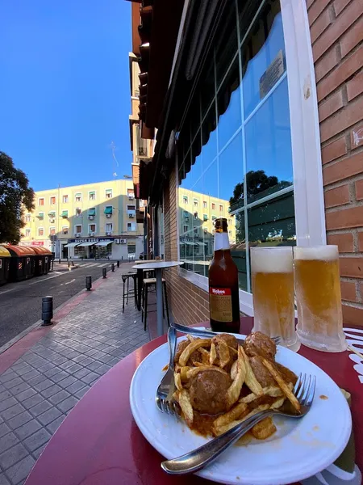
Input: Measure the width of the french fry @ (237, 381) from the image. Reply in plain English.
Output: 1.1 centimetres or so.
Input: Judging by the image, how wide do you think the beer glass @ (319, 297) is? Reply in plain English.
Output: Around 7.2 centimetres, I'd say.
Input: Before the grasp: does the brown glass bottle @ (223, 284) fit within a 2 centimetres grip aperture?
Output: No
